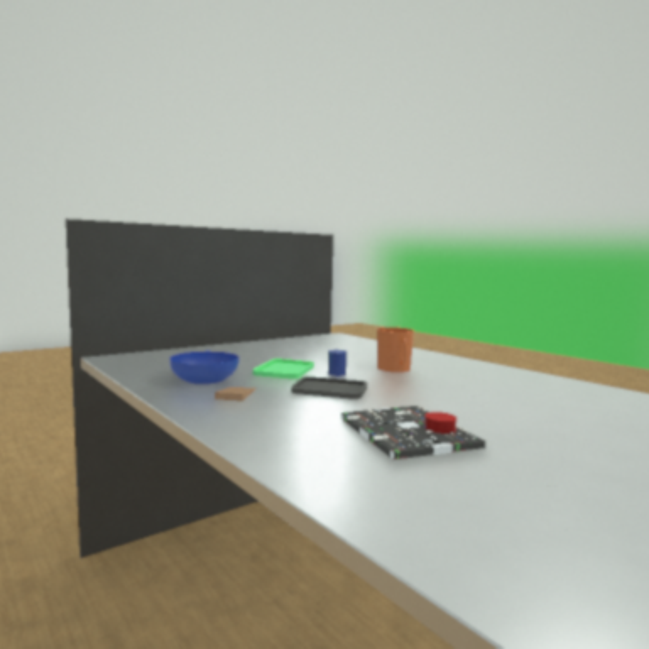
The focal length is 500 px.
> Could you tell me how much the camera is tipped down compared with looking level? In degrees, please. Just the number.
7
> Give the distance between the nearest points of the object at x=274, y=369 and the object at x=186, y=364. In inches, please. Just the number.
2
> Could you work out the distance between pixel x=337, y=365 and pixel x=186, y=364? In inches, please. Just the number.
15
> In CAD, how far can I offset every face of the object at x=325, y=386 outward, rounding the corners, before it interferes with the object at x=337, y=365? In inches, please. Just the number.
3
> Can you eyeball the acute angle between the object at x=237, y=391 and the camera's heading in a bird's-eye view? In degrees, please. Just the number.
8
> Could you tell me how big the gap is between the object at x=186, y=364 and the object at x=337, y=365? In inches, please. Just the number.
9
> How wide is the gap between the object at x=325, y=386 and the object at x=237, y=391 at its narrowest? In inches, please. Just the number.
3
